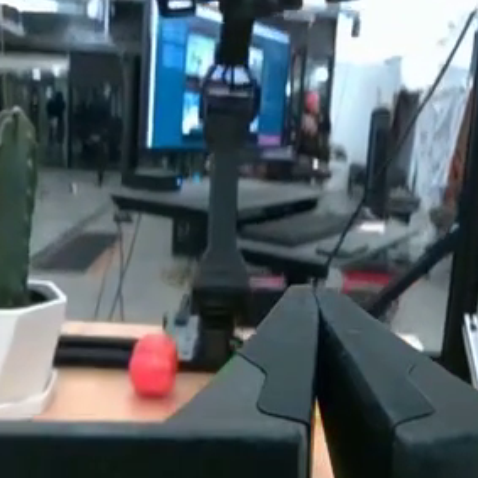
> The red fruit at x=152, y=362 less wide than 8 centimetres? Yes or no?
Yes.
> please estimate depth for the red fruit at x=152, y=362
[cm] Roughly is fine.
About 69 centimetres.
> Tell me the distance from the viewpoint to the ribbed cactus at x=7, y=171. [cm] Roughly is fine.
About 60 centimetres.
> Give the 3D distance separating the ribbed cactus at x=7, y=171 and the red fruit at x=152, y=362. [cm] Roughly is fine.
About 29 centimetres.
